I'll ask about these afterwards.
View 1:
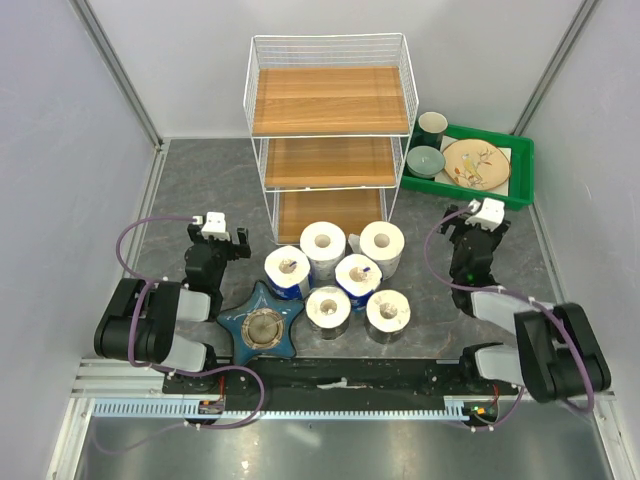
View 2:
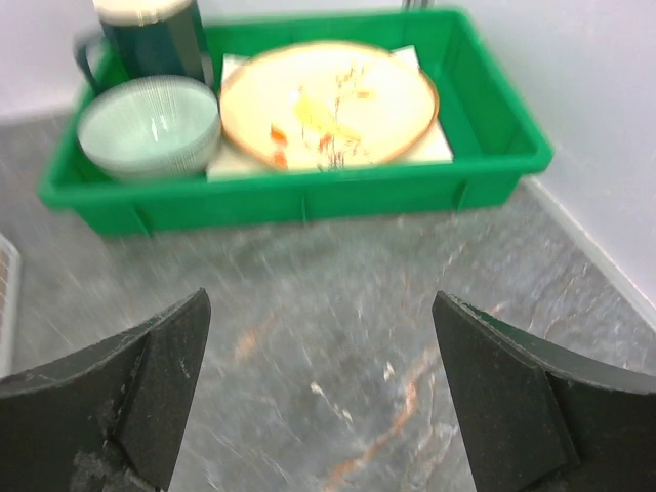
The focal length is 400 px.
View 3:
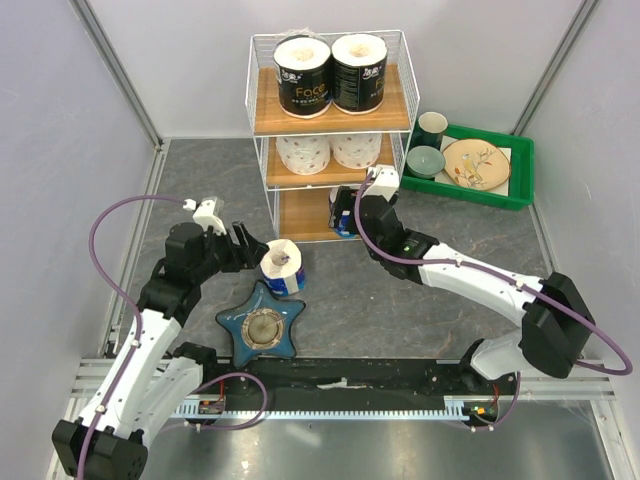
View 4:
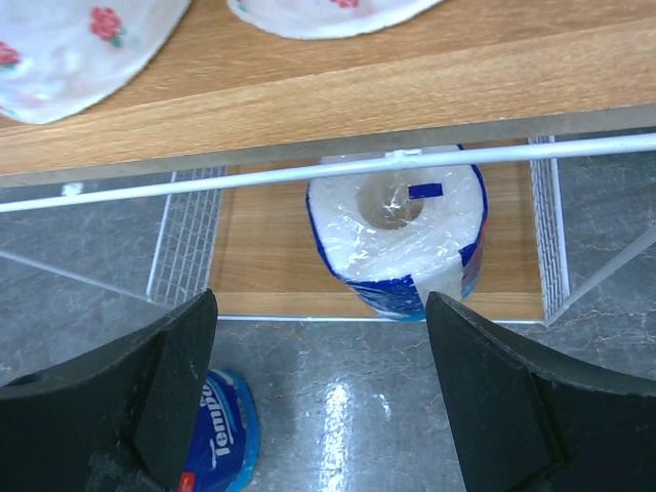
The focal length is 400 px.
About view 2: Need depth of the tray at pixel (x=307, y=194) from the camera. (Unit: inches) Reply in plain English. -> From where the picture was taken, the tray at pixel (x=307, y=194) is about 11.7 inches away.
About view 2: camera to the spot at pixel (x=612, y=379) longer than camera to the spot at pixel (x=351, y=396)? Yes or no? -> no
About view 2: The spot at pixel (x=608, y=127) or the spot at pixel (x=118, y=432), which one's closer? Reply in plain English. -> Comparing the spot at pixel (x=118, y=432) and the spot at pixel (x=608, y=127), the smaller distance from the camera belongs to the spot at pixel (x=118, y=432).
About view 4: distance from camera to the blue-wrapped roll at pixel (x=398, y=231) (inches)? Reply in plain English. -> The picture puts the blue-wrapped roll at pixel (x=398, y=231) at a depth of 8.8 inches.
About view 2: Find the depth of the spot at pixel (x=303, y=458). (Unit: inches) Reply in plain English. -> The distance from the camera to the spot at pixel (x=303, y=458) is 9.1 inches.
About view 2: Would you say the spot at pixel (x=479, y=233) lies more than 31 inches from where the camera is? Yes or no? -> no
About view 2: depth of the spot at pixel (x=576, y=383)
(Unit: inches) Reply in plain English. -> From where the picture was taken, the spot at pixel (x=576, y=383) is about 2.7 inches away.
